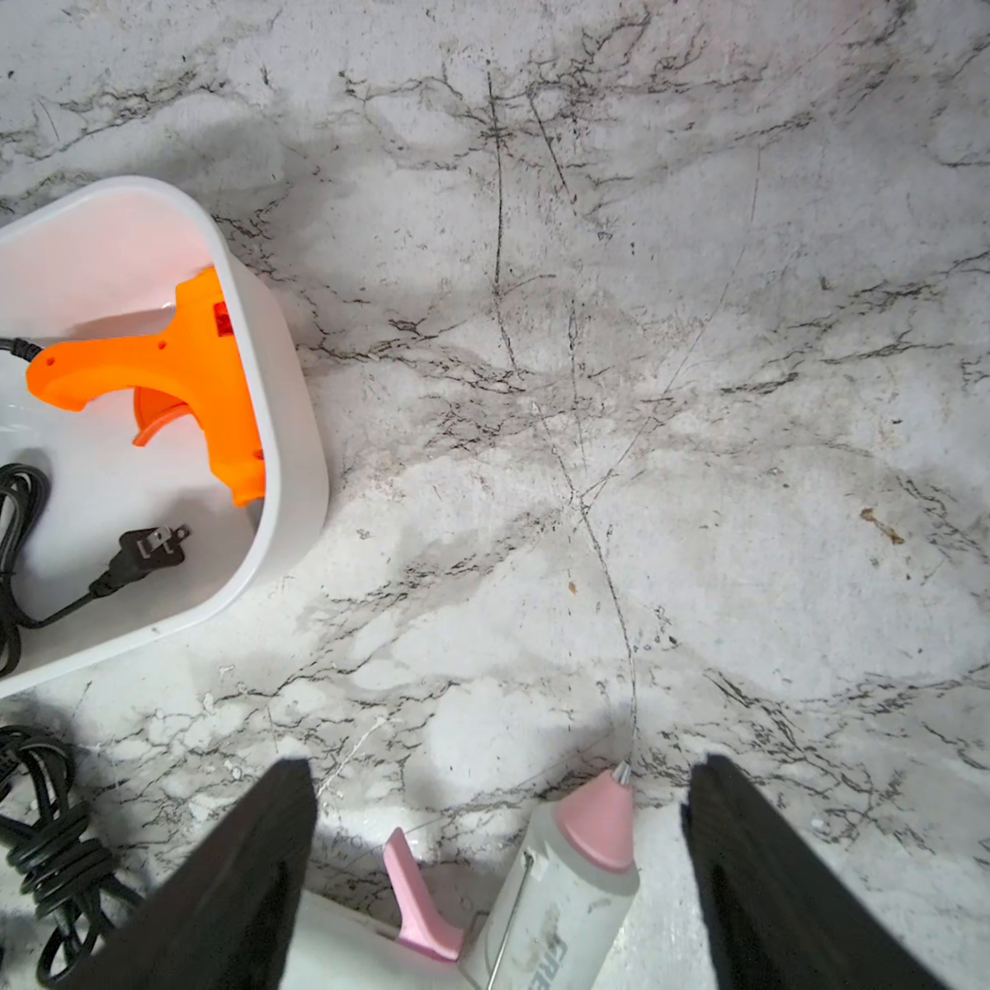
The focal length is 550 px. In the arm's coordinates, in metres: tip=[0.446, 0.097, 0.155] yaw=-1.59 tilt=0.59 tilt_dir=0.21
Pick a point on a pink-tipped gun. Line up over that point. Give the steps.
Pink-tipped gun: at (585, 859)
Spot straight below the gripper: (556, 649)
Offset right in the image ≈ 0.012 m
Offset up in the image ≈ -0.062 m
Image right, in the arm's axes = (cos(yaw), sin(yaw)) = (cos(-1.59), sin(-1.59)) = (-0.019, -1.000)
Image up, in the arm's axes = (-sin(yaw), cos(yaw)) = (1.000, -0.019)
Move = offset right × image right + offset up × image up = 0.012 × (-0.019, -1.000) + (-0.062) × (1.000, -0.019) = (-0.062, -0.011) m
New position = tip + move = (0.446, 0.097) + (-0.062, -0.011) = (0.384, 0.086) m
Length of the move = √((-0.062)² + (-0.011)²) = 0.063 m
Lined up before the move (within 0.02 m)? 0.063 ≥ 0.02, so no
